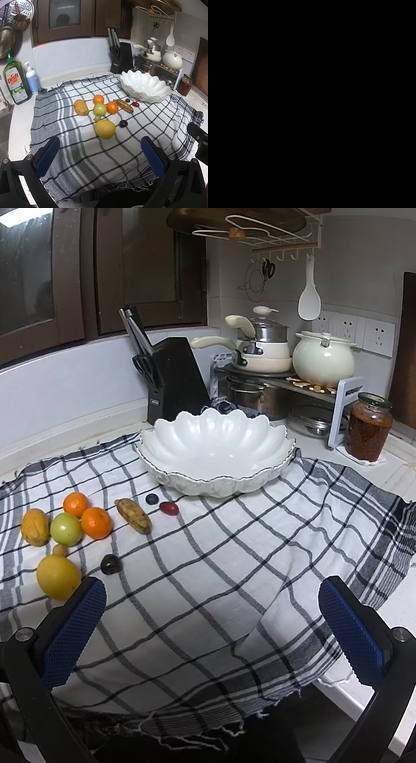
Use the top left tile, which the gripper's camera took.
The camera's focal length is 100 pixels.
Between the black-and-white checked cloth at (113, 153) and the surface at (158, 110), the greater distance from the camera belongs to the surface at (158, 110).
The camera is separated from the white counter at (21, 121) by 30.2 centimeters.
Between the surface at (172, 68) and the surface at (182, 132), the one more in the foreground is the surface at (182, 132).
The depth of the surface at (73, 49) is 50.2 centimeters.
The scene depth at the surface at (97, 85) is 53.3 centimeters.
